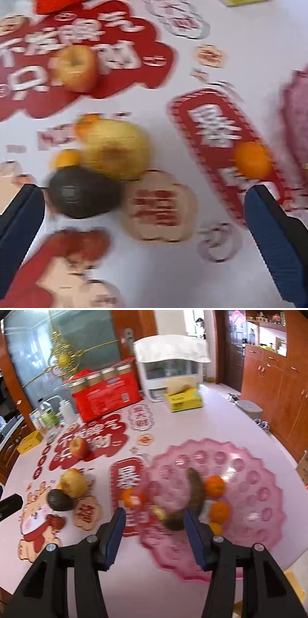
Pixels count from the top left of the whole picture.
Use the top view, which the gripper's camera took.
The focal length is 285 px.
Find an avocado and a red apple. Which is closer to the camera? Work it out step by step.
Avocado: pixel (83, 192), depth ≈ 26.8 cm
Red apple: pixel (76, 67), depth ≈ 37.4 cm
Depths: 26.8 < 37.4
Closer to the camera: avocado
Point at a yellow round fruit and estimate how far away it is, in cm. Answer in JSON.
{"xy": [117, 150], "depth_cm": 28.0}
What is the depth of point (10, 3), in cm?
56.2
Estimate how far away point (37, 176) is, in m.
0.33
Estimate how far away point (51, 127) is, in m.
0.37
